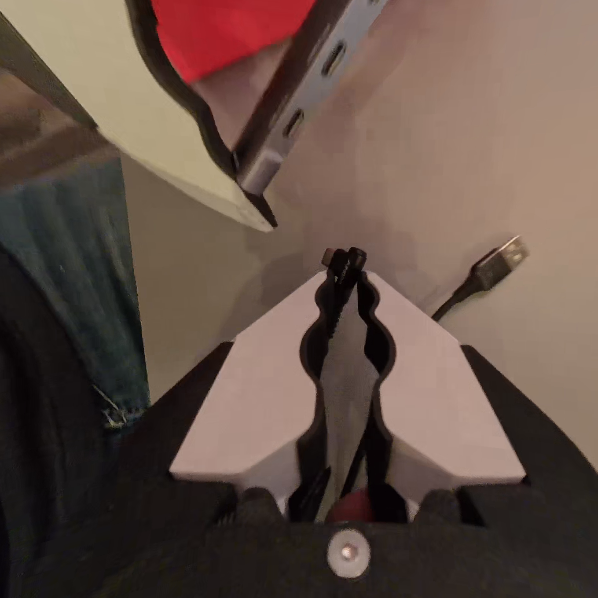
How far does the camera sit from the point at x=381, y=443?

Around 6.9cm.

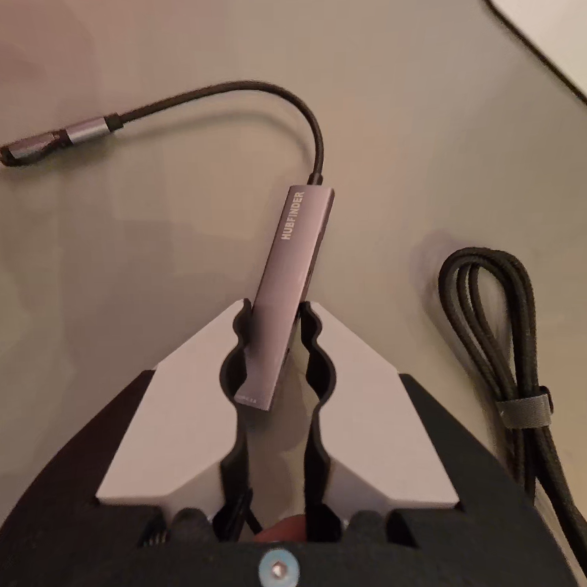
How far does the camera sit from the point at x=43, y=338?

Around 15.2cm.

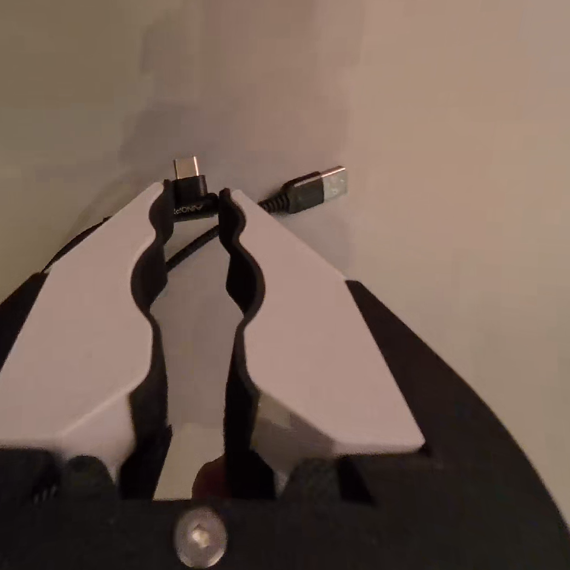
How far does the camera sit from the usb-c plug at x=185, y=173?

Around 14.2cm.

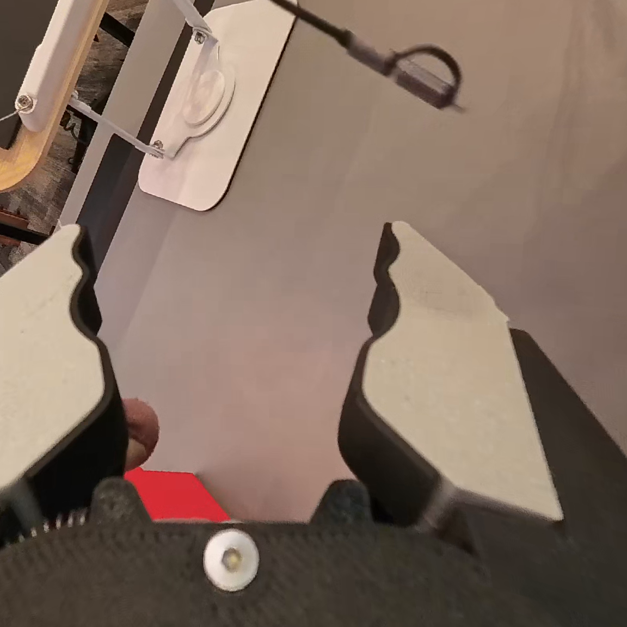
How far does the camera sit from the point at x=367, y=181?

Around 31.3cm.

